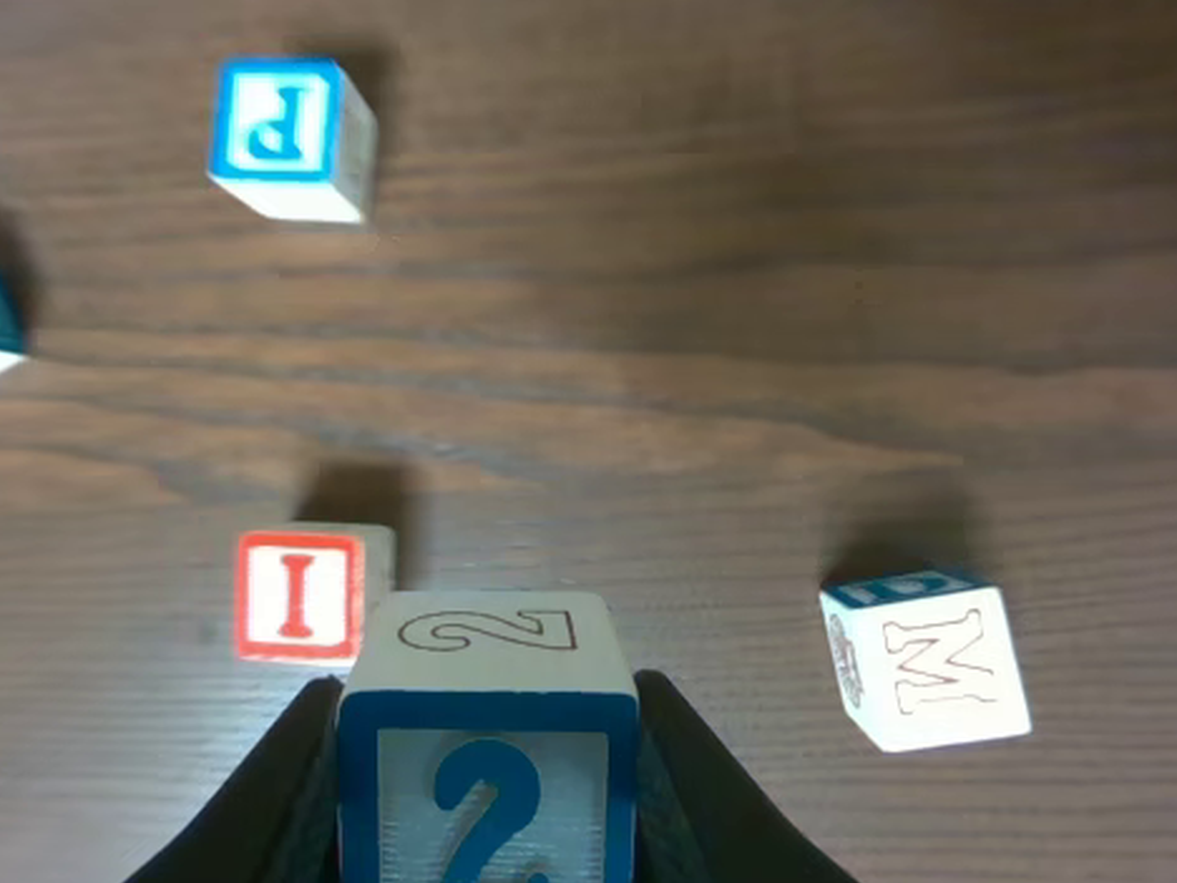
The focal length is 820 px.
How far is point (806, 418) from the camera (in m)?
0.20
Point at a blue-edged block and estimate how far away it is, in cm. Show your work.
Location: (494, 670)
Edges: (340, 744), (637, 744)
Apparent size = 637 - 340 = 297 px
Actual size ≈ 2.8 cm
Depth = focal length * actual size / apparent size = 820 * 2.8 / 297 = 7.7 cm
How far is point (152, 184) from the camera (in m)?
0.23
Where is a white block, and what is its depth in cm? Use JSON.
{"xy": [919, 632], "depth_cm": 16.8}
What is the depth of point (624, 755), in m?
0.08
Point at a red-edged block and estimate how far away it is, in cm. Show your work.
Location: (310, 567)
Edges: (313, 527), (313, 662)
Apparent size = 662 - 527 = 135 px
Actual size ≈ 3.1 cm
Depth = focal length * actual size / apparent size = 820 * 3.1 / 135 = 18.8 cm
